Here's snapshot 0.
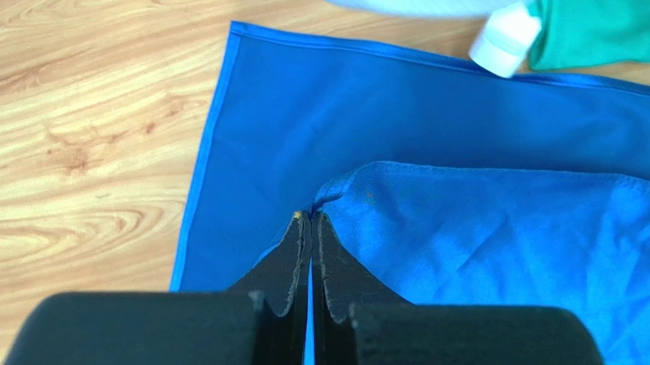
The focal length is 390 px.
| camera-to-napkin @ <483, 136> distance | 26 cm |
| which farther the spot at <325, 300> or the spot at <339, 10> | The spot at <339, 10> |
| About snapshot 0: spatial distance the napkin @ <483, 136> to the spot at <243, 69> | 17 cm |
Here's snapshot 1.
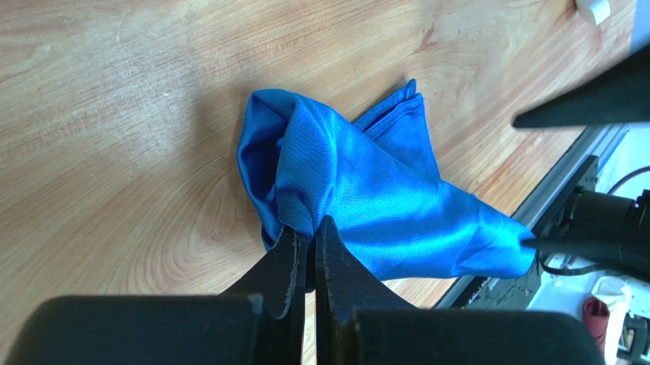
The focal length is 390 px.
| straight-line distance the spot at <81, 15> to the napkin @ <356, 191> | 12 cm |
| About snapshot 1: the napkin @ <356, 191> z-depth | 17 cm |
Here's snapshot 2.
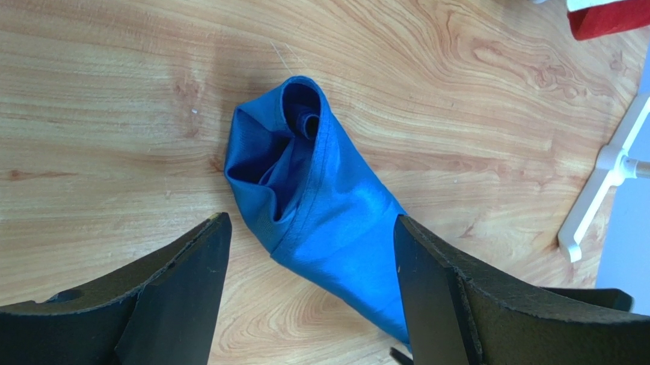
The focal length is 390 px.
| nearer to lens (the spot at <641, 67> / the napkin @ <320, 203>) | The napkin @ <320, 203> |
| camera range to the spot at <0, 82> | 13 cm |
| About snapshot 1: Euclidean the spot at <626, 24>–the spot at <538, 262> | 36 cm |
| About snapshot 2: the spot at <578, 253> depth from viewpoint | 51 cm |
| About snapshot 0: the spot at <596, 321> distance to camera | 24 cm |
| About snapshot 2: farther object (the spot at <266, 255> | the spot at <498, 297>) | The spot at <266, 255> |
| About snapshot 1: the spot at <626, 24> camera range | 54 cm |
